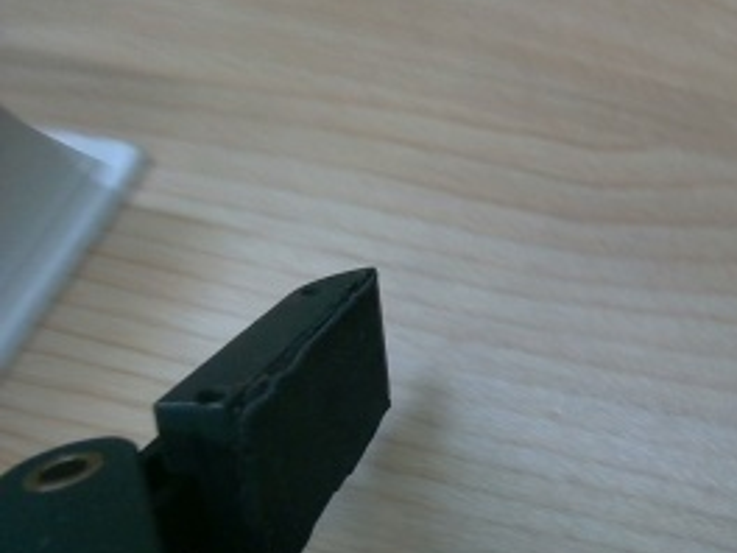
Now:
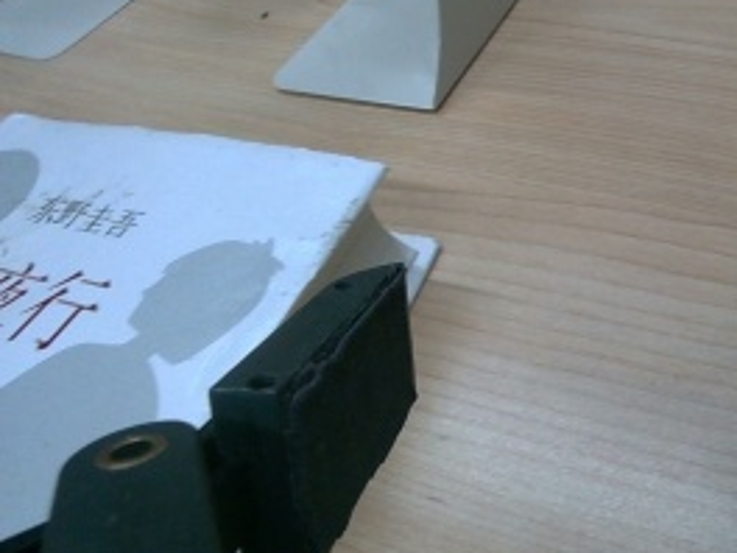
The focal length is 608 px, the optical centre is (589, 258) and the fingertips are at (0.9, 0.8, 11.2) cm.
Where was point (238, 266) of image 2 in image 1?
out of view
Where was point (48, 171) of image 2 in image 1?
out of view
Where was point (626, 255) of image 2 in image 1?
[407, 172]
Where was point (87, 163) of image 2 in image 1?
out of view
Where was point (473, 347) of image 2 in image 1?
[181, 301]
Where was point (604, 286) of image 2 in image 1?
[372, 214]
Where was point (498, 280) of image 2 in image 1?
[225, 205]
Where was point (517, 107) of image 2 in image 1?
out of view
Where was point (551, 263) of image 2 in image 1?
[304, 183]
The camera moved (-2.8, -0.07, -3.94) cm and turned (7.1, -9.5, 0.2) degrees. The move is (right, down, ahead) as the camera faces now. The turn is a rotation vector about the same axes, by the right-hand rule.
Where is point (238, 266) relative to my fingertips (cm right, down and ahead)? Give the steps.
Match in image 1: out of view, so can't triangulate
Depth by eye ≈ 14.0 cm
Right of the camera = (x - centre x) · depth / focal length = (238 - 589) · 14.0 / 608 = -8.1 cm
Down from the camera = (y - centre y) · depth / focal length = (266 - 258) · 14.0 / 608 = 0.2 cm
Offset = (right, down, depth) - fingertips = (-8.1, 0.2, 14.0) - (0.9, 0.8, 11.2) = (-9.0, -0.6, 2.8) cm
Between the fingers? no
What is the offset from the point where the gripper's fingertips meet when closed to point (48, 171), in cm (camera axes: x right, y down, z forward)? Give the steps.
Match in image 1: out of view, so can't triangulate
Depth by eye ≈ 17.0 cm
Right of the camera ≈ -15.3 cm
Down from the camera ≈ -2.5 cm
Offset = (right, down, depth) - fingertips = (-15.3, -2.5, 17.0) - (0.9, 0.8, 11.2) = (-16.2, -3.3, 5.8) cm
Between the fingers? no
